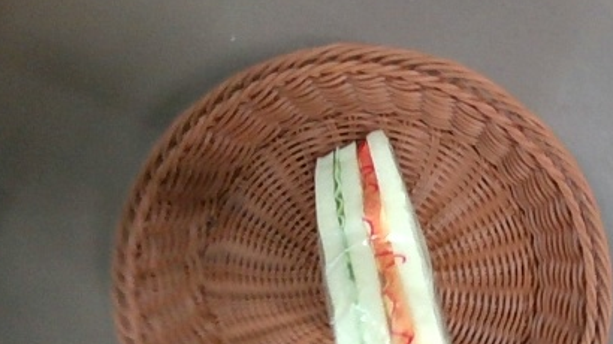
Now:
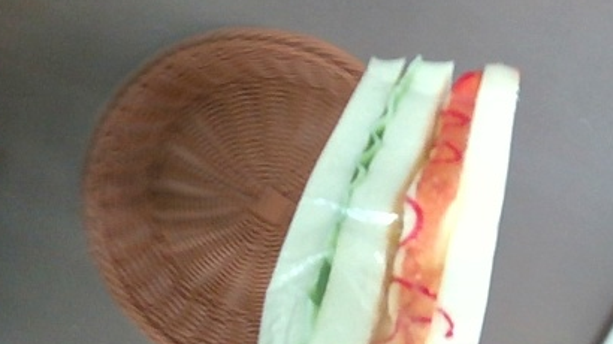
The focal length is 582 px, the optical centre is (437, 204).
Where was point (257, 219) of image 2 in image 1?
hidden
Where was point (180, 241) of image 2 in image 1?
[237, 323]
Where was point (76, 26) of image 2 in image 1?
[120, 32]
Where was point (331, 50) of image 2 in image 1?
[477, 81]
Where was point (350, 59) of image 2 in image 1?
[502, 94]
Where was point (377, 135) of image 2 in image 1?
moved
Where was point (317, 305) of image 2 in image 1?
moved
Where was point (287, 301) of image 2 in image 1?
moved
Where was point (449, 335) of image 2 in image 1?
moved
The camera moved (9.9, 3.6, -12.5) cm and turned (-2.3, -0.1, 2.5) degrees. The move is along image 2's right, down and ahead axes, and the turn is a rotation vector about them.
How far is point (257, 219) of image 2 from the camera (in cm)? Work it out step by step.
Match in image 1: hidden, so can't triangulate
Depth ~ 50.6 cm
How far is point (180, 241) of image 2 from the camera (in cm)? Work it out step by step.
Match in image 1: (237, 323)
Lens distortion: small
Corrected for the turn = (237, 323) rotated by (2.3, 0.1, -2.5) degrees = (244, 307)
Parallax in y = 307 - 241 = 66 px
Pixels from centre = 307 - 204 = 103 px
Depth = (focal length * move down - pixels from centre * move ahead) / parallax = (582 * 3.6 - 103 * (-12.5)) / 66 = (2095.2 - (-1287.5)) / 66 = 3382.7 / 66 = 51.3 cm
